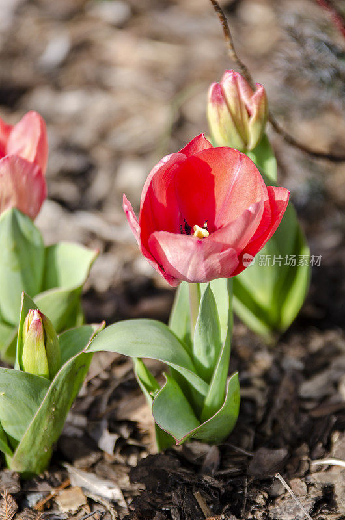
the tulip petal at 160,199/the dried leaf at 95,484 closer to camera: tulip petal
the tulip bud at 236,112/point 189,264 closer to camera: point 189,264
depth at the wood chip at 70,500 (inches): 15.8
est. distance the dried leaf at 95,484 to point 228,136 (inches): 7.6
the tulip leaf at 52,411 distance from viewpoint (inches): 14.8
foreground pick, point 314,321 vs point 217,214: point 217,214
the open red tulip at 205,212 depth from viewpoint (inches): 14.5
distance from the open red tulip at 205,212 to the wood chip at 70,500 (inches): 6.4
